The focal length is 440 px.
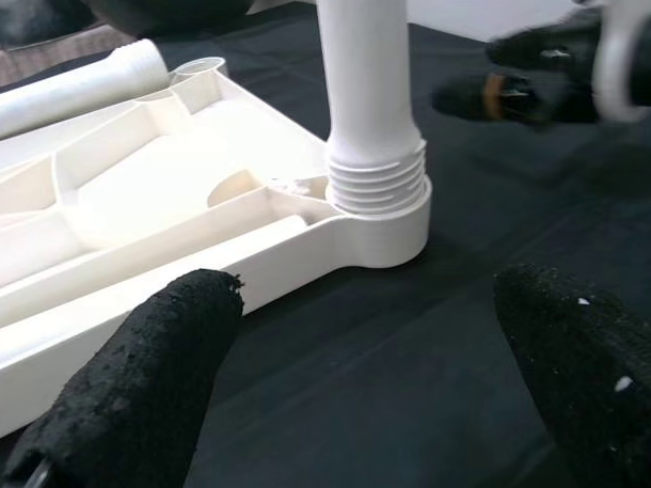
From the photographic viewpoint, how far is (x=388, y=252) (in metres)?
0.23

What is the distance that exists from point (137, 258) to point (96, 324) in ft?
0.15

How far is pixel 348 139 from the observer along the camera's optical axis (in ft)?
0.65

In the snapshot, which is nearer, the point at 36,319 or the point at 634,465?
the point at 634,465

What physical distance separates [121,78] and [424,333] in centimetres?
36.1

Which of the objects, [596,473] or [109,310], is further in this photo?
[109,310]

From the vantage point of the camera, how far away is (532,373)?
0.285 ft

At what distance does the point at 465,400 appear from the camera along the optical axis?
0.17m

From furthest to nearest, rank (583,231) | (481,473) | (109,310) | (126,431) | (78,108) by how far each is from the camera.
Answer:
(78,108), (583,231), (109,310), (481,473), (126,431)

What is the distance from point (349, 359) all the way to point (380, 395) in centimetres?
2.2

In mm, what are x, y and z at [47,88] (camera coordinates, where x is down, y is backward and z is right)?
(-136, -386, -242)

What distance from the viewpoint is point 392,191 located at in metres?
0.21

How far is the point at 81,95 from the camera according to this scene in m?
0.40

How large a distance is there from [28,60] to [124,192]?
79.6 cm

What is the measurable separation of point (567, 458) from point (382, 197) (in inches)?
5.95

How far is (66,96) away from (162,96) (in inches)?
3.15

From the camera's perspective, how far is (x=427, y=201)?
22.3 cm

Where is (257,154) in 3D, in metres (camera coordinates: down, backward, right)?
(-0.066, -0.328, -0.050)

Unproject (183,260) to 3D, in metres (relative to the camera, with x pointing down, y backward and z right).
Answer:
(0.008, -0.212, -0.068)

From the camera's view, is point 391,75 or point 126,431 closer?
point 126,431

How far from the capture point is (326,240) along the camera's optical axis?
21.7cm

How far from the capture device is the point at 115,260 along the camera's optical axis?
0.699 feet

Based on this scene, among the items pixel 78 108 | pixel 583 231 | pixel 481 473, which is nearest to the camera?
pixel 481 473
